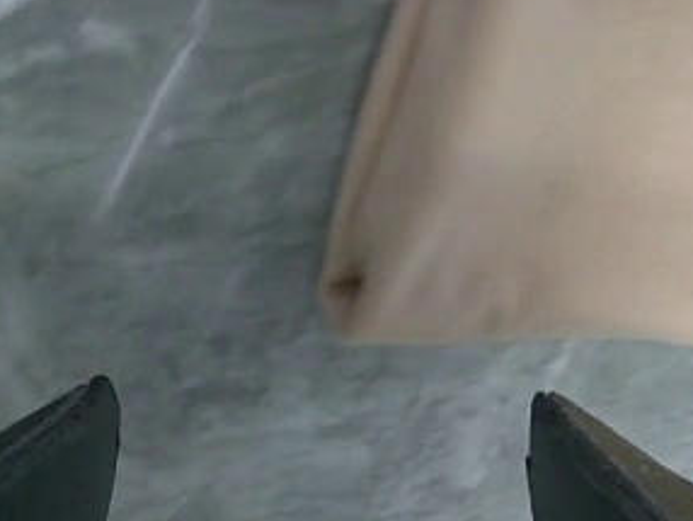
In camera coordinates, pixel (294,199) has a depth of 17cm.
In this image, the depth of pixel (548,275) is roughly 20cm.
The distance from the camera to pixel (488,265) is 19cm.
